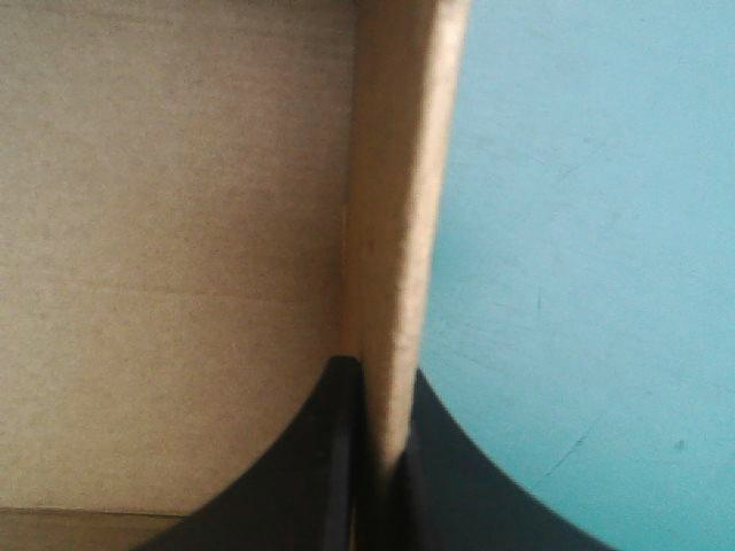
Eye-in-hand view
the point at (594, 142) depth estimate = 183 millimeters.
camera range to the point at (211, 64) = 147 millimeters.
depth to the point at (68, 276) = 163 millimeters.
point-to-point distance the point at (472, 452)–the point at (693, 302) = 149 millimeters.
the point at (693, 302) distance to camera = 195 millimeters.
the point at (594, 142) → the point at (68, 276) length = 164 millimeters.
line length the point at (378, 462) to the point at (211, 64) = 108 millimeters.
the point at (472, 452) observed depth = 83 millimeters.
